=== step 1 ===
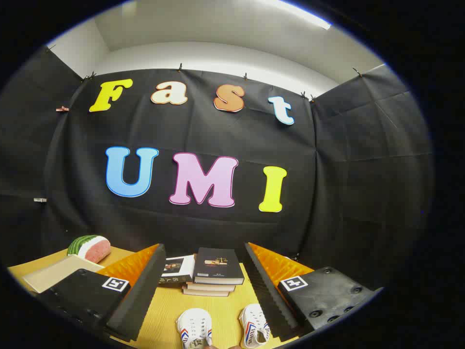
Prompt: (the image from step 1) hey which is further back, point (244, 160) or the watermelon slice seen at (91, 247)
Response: Point (244, 160)

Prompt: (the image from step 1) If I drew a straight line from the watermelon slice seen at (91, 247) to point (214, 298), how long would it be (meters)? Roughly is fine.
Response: Around 0.55 m

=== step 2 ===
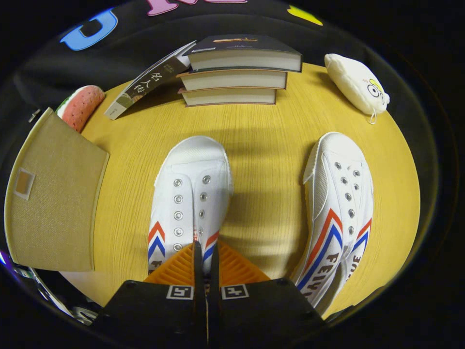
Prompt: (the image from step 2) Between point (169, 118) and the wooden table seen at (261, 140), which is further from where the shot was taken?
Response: Point (169, 118)

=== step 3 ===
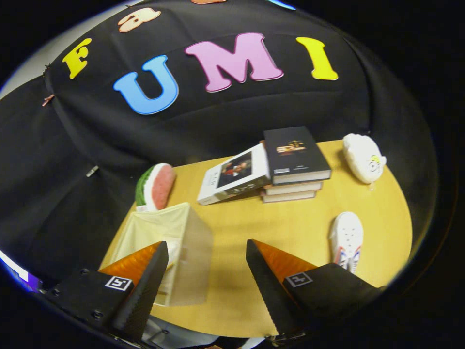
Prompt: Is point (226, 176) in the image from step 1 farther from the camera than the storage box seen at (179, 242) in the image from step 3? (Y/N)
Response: Y

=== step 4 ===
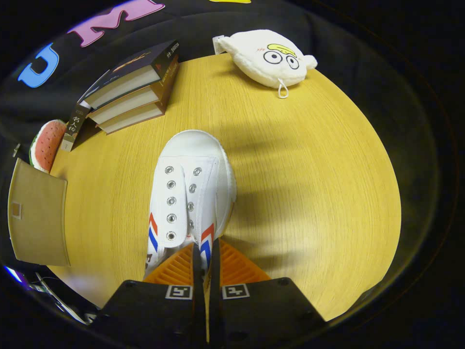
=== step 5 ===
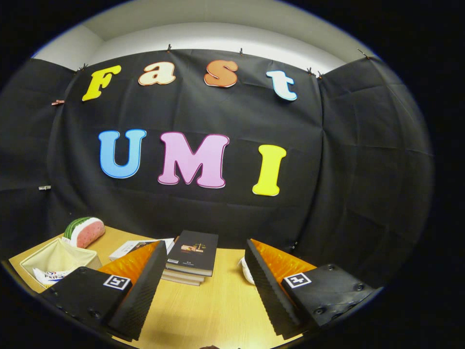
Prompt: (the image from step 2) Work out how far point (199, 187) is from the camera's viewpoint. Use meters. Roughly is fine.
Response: Around 0.16 m

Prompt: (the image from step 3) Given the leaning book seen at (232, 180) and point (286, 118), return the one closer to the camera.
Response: The leaning book seen at (232, 180)

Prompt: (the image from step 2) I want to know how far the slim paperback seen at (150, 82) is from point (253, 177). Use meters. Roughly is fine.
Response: Around 0.26 m

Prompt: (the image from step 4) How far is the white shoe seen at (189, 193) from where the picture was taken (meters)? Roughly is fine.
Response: Around 0.14 m

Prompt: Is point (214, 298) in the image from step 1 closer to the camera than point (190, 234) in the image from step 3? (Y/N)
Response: N

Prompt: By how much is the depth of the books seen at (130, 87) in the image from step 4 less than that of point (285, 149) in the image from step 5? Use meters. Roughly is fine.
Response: 0.75 m

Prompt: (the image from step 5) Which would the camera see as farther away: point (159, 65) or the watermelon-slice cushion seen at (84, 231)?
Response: Point (159, 65)

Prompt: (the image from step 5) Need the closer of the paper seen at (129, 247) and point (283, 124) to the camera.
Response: The paper seen at (129, 247)

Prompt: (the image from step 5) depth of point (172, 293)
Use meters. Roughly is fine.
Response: Around 0.36 m

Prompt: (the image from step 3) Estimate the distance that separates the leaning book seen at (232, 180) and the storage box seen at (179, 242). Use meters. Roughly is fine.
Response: Around 0.28 m

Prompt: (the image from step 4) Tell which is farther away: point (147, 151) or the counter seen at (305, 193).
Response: Point (147, 151)

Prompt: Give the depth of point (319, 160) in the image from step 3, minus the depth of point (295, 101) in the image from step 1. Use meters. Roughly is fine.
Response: -0.77 m

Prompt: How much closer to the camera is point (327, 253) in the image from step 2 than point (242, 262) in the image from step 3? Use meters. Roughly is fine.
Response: 0.25 m

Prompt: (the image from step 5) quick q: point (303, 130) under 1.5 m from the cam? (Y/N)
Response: Y

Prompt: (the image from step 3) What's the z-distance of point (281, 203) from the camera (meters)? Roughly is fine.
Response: Around 0.47 m

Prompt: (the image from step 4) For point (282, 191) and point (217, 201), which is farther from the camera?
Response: Point (282, 191)

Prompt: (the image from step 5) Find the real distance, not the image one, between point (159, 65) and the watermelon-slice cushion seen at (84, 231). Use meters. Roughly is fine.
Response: Around 1.20 m

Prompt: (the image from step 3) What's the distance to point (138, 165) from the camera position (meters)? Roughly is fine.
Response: Around 0.90 m

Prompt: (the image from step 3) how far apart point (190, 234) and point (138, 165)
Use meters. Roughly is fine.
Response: Around 0.82 m

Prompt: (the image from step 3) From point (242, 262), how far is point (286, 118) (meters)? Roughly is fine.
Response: Around 0.73 m

